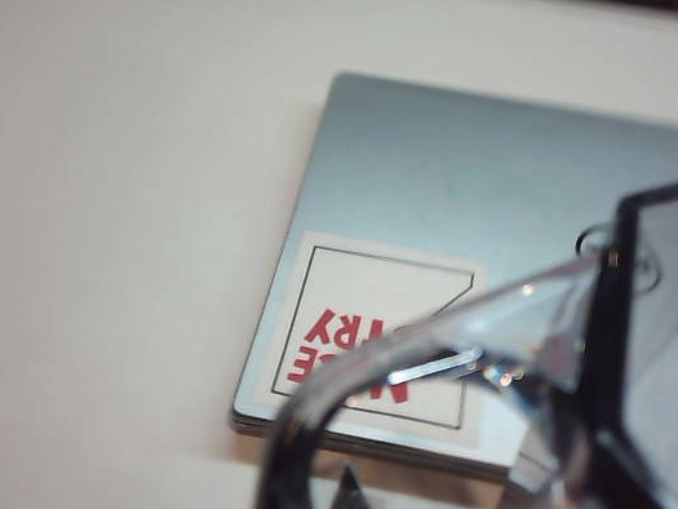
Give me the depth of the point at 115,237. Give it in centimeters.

30.2 cm

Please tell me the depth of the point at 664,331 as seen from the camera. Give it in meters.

0.257 m

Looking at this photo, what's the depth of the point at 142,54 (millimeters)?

395 mm

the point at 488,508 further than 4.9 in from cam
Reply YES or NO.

YES

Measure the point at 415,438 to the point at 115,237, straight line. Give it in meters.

0.179 m

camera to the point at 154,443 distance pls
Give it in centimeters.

23.9 cm

